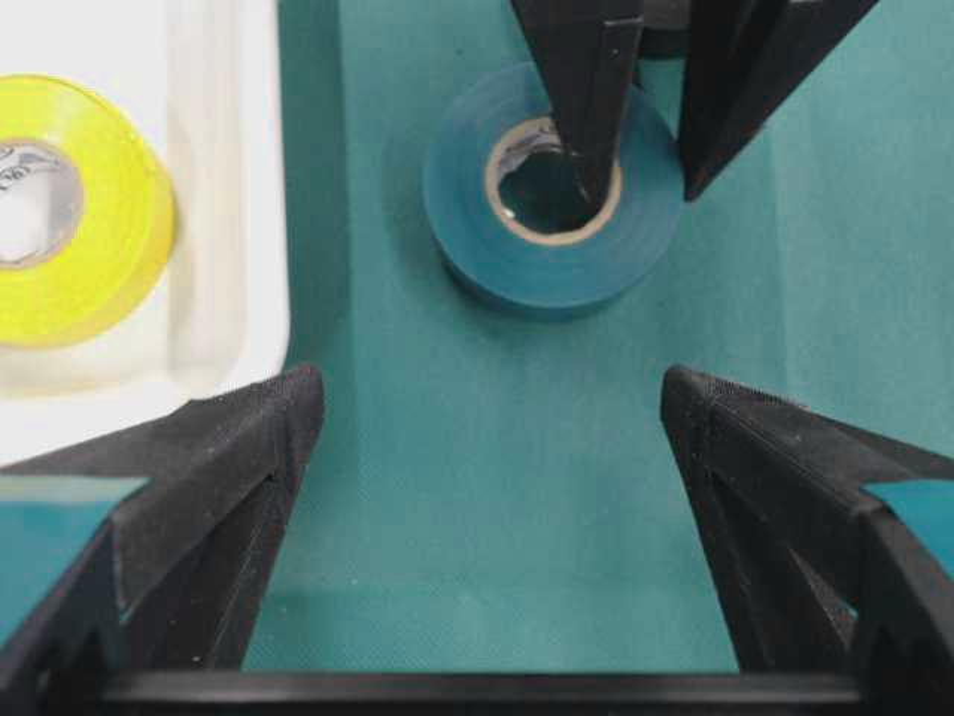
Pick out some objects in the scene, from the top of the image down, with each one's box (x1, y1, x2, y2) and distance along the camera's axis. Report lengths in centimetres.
- white plastic tray: [0, 0, 289, 465], 28.2 cm
- yellow tape roll: [0, 76, 174, 348], 25.5 cm

